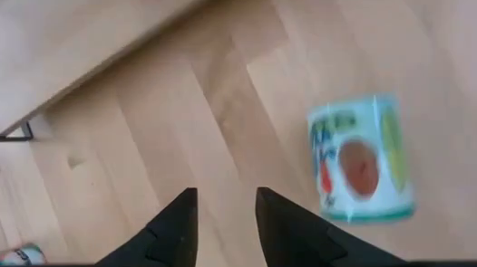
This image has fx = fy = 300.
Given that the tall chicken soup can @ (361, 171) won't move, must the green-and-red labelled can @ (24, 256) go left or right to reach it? right
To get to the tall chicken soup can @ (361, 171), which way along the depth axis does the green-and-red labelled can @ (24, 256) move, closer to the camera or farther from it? closer
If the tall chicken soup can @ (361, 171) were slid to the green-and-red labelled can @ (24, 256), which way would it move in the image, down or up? down
